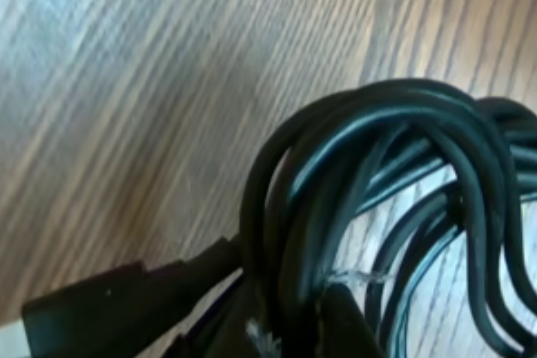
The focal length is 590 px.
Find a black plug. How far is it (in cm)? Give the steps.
Location: (86, 326)
Opposite edges: (104, 274), (135, 355)
Size in the image = √((135 − 104)² + (355 − 274)²) = 87 px
Actual size ≈ 1.6 cm
Distance from the camera = focal length × actual size / size in the image = 590 × 1.6 / 87 = 10.9 cm
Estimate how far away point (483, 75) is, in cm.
24.3
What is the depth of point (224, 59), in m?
0.21
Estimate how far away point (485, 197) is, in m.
0.12
